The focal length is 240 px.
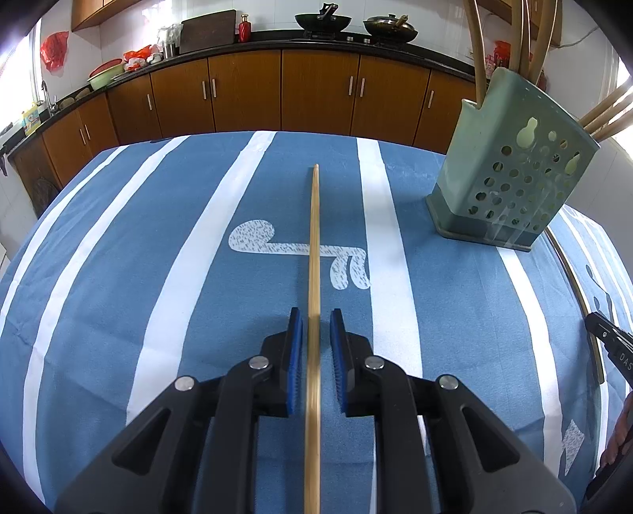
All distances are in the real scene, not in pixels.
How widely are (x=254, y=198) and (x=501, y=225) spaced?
21.4cm

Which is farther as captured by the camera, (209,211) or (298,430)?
(209,211)

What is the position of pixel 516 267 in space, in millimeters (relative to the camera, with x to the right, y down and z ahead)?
(182, 9, 165)

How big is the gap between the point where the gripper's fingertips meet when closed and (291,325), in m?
0.031

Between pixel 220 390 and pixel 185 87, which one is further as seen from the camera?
pixel 185 87

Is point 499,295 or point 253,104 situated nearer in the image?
point 499,295

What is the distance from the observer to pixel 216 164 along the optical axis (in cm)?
22.8

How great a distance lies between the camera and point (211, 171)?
0.220 metres

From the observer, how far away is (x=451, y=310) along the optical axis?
137 millimetres

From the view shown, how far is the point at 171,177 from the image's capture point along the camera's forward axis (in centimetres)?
21.3

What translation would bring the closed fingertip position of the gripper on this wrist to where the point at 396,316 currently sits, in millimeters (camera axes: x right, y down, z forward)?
(47, 0, 3)

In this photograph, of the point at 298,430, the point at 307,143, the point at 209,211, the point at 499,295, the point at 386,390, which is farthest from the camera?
the point at 307,143

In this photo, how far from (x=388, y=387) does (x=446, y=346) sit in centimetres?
7.9

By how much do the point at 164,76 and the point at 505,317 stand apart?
1.557m

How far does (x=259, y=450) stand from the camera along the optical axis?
8.4cm

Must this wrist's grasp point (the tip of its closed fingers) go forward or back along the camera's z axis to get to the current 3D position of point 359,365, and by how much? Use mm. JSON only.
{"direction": "back", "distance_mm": 52}

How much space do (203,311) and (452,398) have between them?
129 millimetres

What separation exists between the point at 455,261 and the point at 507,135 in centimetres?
10.2

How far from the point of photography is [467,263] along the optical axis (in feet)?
0.537

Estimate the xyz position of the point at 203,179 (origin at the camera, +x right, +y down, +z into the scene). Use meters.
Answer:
(-0.109, -0.077, 0.210)

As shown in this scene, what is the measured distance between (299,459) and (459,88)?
4.955 feet

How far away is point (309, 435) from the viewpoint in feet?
0.284

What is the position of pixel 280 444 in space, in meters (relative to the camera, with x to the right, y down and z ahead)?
(-0.016, 0.086, 0.087)

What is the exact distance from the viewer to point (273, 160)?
234 millimetres

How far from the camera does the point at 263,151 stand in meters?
0.247

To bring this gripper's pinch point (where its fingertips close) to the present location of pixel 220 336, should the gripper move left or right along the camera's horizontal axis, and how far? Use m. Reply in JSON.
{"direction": "left", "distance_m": 0.051}

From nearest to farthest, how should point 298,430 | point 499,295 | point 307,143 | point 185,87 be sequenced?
point 298,430
point 499,295
point 307,143
point 185,87
